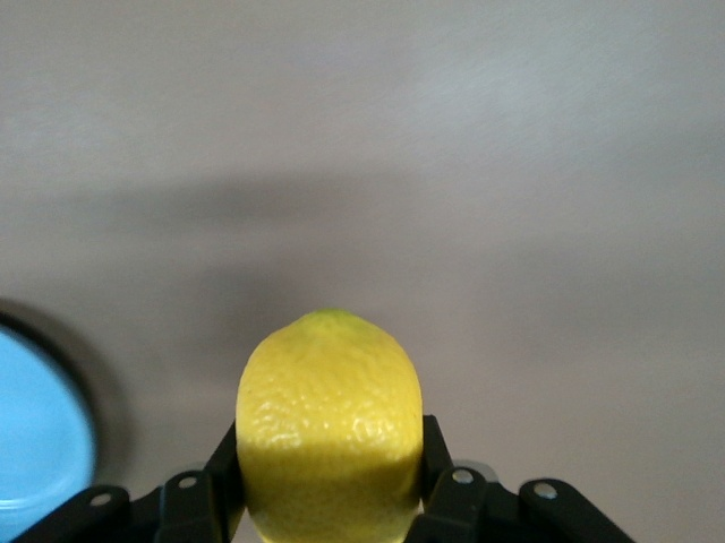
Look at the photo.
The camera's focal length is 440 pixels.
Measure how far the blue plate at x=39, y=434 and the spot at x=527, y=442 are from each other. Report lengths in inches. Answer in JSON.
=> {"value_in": 14.3}
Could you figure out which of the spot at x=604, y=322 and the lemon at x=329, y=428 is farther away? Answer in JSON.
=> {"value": "spot at x=604, y=322"}
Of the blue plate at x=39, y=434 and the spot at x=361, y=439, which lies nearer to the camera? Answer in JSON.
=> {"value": "spot at x=361, y=439"}
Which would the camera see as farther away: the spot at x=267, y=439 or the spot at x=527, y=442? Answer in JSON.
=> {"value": "spot at x=527, y=442"}
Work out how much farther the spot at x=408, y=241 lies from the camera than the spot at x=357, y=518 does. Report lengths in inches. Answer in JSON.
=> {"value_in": 6.5}
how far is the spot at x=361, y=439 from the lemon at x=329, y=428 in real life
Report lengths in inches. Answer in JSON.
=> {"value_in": 0.4}
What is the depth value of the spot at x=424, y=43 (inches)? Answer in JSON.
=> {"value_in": 9.8}
